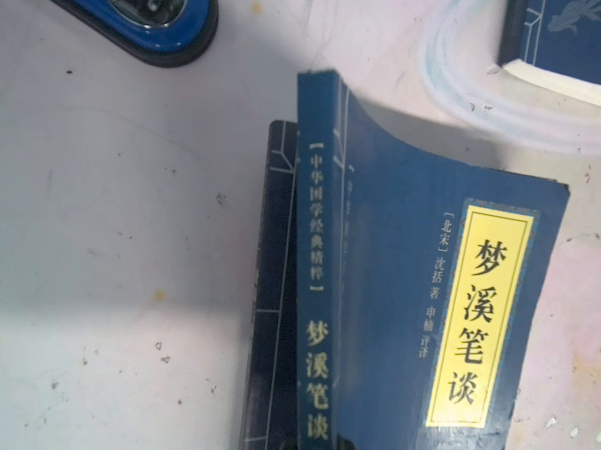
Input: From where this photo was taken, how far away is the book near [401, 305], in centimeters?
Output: 12.4 cm.
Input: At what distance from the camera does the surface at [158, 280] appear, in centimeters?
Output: 13.3 cm.
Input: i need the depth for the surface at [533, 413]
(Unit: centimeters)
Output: 17.5 cm.
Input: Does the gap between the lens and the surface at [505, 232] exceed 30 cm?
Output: Nope.
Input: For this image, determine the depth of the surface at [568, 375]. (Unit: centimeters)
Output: 18.0 cm.
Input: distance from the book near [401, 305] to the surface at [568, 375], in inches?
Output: 5.9 in.
